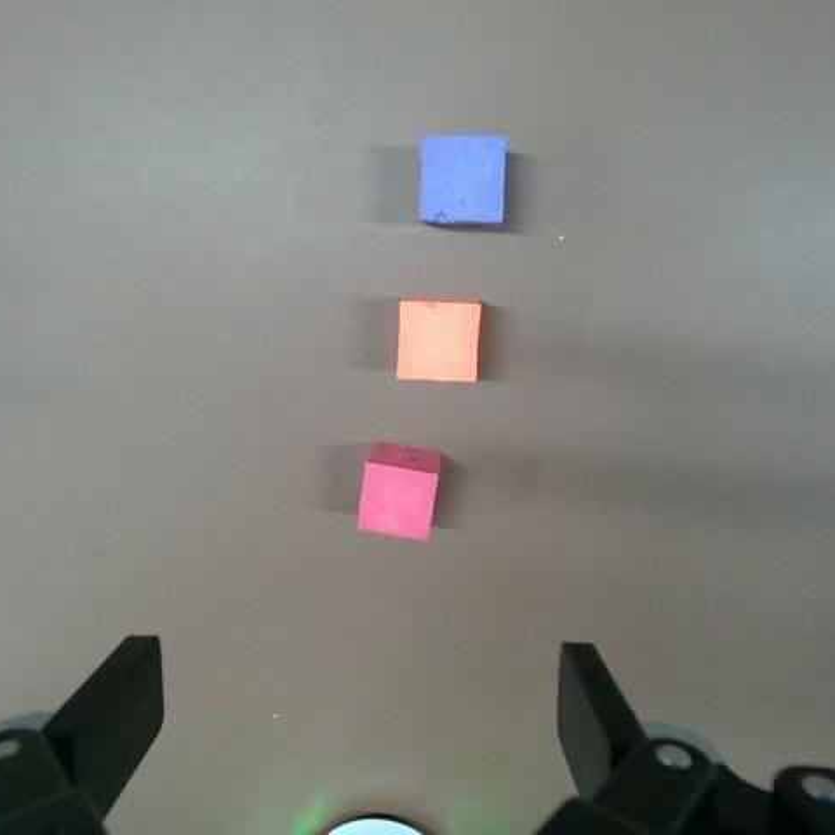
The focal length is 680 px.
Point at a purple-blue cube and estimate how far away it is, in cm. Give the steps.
Pixel: (461, 166)
Opposite edges: (463, 136), (463, 223)
Apparent span = 223 - 136 = 87 px
Physical span ≈ 6.0 cm
Depth = focal length · physical span / apparent span = 680 · 6.0 / 87 = 46.9 cm
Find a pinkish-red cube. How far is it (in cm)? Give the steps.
Pixel: (400, 474)
Opposite edges: (391, 535), (406, 446)
Apparent span = √((406 - 391)² + (535 - 446)²) = 90 px
Physical span ≈ 7.8 cm
Depth = focal length · physical span / apparent span = 680 · 7.8 / 90 = 58.9 cm
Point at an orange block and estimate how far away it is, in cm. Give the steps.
Pixel: (439, 329)
Opposite edges: (436, 380), (441, 300)
Apparent span = √((441 - 436)² + (380 - 300)²) = 80 px
Physical span ≈ 6.0 cm
Depth = focal length · physical span / apparent span = 680 · 6.0 / 80 = 51.0 cm
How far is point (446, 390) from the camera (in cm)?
58.2
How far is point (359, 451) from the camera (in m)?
0.602
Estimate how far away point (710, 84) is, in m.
0.504
